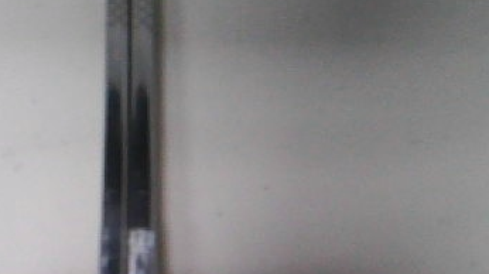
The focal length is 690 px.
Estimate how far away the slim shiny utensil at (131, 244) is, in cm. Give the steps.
Actual size ≈ 1.0 cm
Opposite edges: (100, 243), (155, 245)
Size in pixels = √((155 − 100)² + (245 − 243)²) = 55 px
Distance = focal length × actual size ÷ size in pixels = 690 × 1.0 ÷ 55 = 12.5 cm
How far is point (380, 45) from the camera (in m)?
0.123
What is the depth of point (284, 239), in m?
0.125
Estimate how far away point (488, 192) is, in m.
0.123
